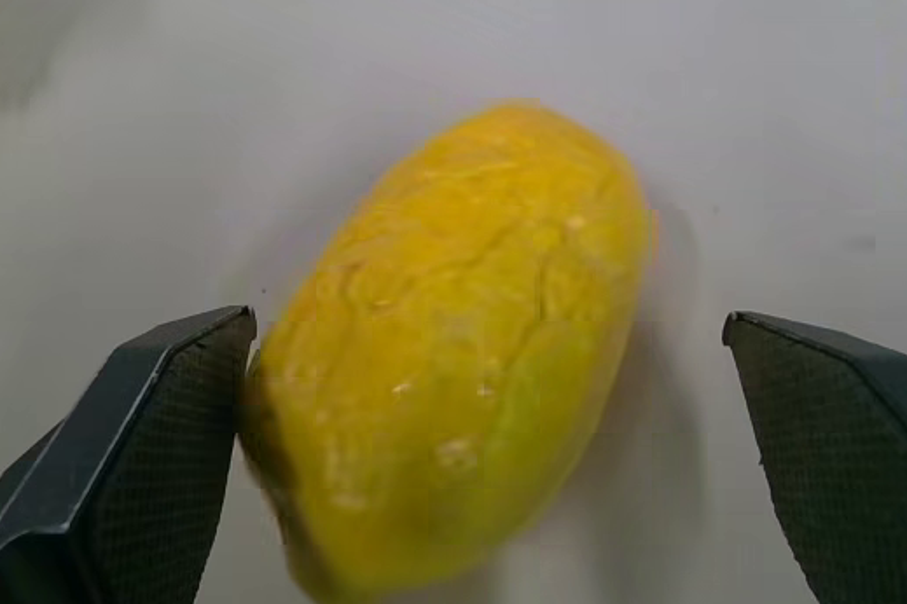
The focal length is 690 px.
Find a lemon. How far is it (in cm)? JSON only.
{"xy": [456, 348], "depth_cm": 7.7}
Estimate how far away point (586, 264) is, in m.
0.089
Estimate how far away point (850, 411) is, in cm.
7.2
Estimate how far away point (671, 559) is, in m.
0.103
